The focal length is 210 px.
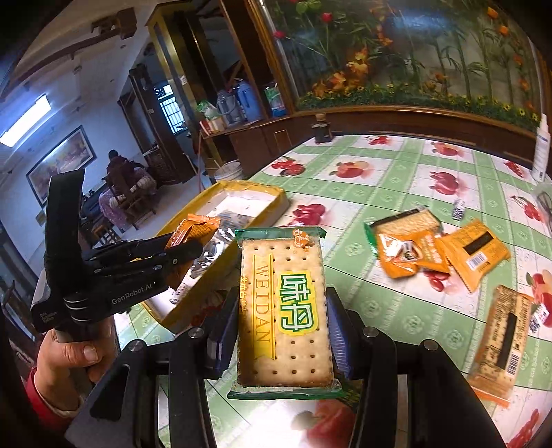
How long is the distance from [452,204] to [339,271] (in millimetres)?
227

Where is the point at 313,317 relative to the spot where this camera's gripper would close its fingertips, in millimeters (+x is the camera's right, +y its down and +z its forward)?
(15, 3, -30)

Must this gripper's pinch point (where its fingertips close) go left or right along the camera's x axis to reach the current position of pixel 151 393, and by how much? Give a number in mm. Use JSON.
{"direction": "left", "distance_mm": 44}

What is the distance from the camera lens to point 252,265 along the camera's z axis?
0.12 meters

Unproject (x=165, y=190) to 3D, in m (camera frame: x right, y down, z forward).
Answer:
(-2.283, -0.928, 3.644)

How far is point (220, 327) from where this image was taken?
0.260ft

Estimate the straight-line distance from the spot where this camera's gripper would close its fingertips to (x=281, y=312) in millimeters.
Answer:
28

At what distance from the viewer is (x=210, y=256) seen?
0.993ft

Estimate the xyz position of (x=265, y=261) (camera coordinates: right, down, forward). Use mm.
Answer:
(-9, 13, 120)

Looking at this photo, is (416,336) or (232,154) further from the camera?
(232,154)

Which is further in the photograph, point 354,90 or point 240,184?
point 354,90

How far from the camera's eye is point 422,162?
0.37 metres

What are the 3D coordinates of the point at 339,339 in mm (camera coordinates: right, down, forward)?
(23, 42, 77)

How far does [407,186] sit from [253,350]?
1.193 ft

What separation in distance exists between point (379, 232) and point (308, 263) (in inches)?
6.43

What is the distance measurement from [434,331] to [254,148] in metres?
1.69

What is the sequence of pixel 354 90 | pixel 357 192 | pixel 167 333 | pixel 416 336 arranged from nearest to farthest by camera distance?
pixel 416 336 < pixel 167 333 < pixel 357 192 < pixel 354 90

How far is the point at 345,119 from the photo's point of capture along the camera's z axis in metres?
1.14

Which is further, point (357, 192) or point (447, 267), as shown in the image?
point (357, 192)

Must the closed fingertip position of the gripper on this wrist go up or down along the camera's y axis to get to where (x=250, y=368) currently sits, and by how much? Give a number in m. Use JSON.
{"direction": "down", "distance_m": 0.025}

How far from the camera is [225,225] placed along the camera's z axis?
33.0 centimetres

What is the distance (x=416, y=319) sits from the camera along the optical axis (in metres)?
0.17

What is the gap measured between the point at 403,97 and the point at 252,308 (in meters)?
1.34

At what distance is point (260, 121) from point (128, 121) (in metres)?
4.08

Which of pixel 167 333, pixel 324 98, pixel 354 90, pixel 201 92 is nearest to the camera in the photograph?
pixel 167 333

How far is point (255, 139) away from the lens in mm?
1509

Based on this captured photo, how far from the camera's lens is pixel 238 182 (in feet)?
1.41
